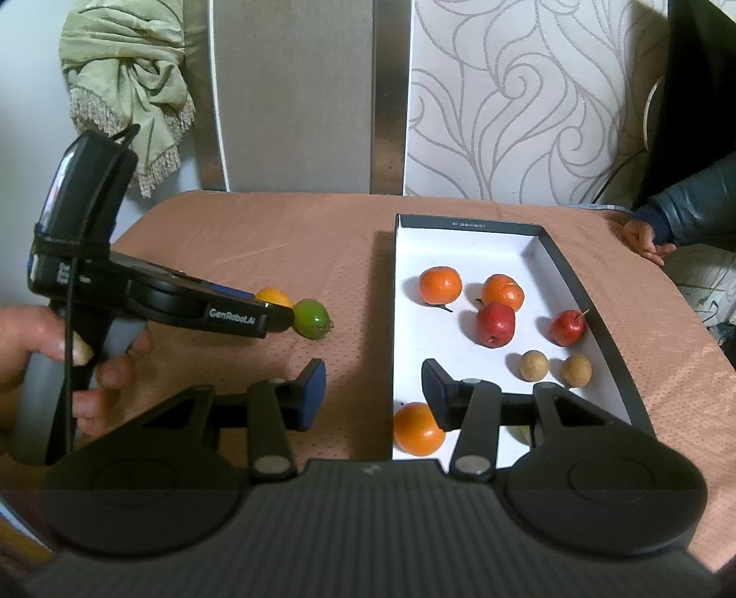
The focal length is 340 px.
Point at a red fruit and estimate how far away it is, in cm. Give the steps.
Pixel: (494, 320)
Edges: (495, 301), (495, 347)
Apparent size = 347 − 301 = 46 px
Real size ≈ 3.7 cm
Distance from the camera = focal length × real size ÷ apparent size = 340 × 3.7 ÷ 46 = 27.3 cm
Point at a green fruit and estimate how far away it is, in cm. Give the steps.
Pixel: (313, 322)
Edges: (295, 304), (326, 334)
Apparent size = √((326 − 295)² + (334 − 304)²) = 43 px
Real size ≈ 3.4 cm
Distance from the camera = focal length × real size ÷ apparent size = 340 × 3.4 ÷ 43 = 26.9 cm
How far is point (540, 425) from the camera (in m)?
0.068
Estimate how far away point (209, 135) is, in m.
0.535
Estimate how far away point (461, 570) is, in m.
0.032
